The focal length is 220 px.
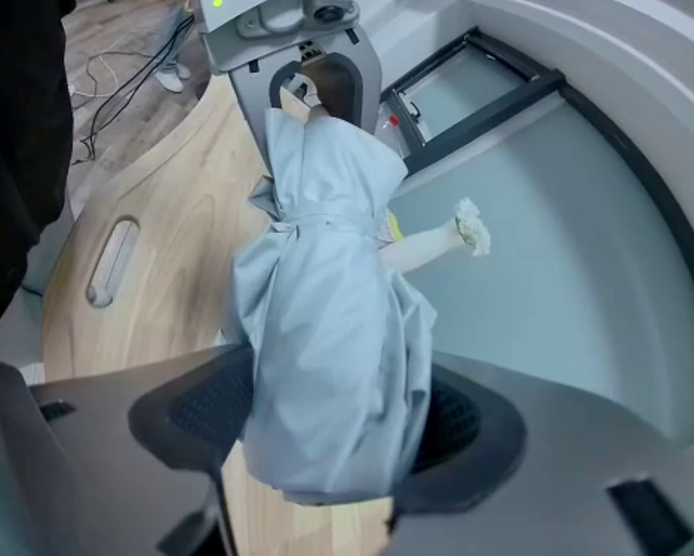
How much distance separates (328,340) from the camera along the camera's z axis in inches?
3.82

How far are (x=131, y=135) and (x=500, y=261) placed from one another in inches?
74.28

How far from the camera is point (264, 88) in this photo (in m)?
0.10

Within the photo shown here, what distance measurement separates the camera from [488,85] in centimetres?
92.4

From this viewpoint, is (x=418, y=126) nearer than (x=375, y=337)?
No

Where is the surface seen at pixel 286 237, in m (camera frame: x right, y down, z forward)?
(-0.032, -0.021, 0.115)

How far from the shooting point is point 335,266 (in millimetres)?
109

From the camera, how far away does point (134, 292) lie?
0.20m

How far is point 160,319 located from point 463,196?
1237mm

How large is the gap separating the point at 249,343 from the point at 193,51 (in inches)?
93.43

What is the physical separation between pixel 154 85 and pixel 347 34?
5.645 ft

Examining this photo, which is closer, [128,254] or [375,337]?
[375,337]

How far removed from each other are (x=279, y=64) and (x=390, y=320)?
0.551 feet

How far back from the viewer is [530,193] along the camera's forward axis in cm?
79.6

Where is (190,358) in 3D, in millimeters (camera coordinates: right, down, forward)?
(-67, 38, 84)

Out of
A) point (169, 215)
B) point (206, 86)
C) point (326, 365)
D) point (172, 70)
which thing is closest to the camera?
point (326, 365)

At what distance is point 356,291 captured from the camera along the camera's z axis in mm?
106

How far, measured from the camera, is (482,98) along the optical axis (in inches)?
37.64

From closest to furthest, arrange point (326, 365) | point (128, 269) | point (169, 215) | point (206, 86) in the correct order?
1. point (326, 365)
2. point (128, 269)
3. point (169, 215)
4. point (206, 86)

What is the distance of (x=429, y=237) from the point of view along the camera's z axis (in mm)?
580

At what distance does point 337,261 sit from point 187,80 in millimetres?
1968

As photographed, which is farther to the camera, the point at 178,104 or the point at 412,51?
the point at 412,51

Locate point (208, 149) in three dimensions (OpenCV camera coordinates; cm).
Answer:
(-25.3, -22.9, 31.5)
